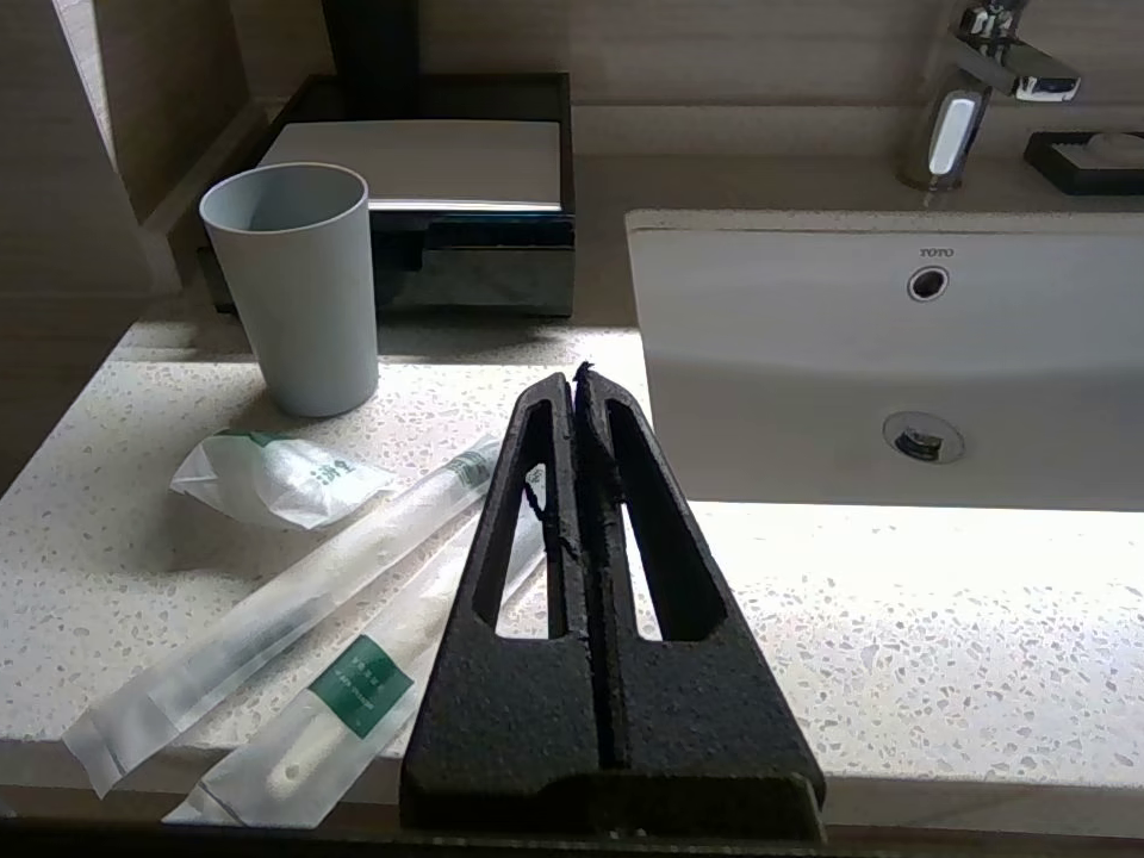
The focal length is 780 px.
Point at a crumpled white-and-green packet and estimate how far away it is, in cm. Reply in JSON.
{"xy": [283, 476], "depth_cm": 33.4}
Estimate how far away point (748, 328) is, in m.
0.63
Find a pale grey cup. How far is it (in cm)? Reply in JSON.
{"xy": [298, 286], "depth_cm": 35.0}
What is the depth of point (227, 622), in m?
0.30
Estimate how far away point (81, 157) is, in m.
0.44
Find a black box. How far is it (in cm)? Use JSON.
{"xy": [449, 191], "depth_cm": 45.6}
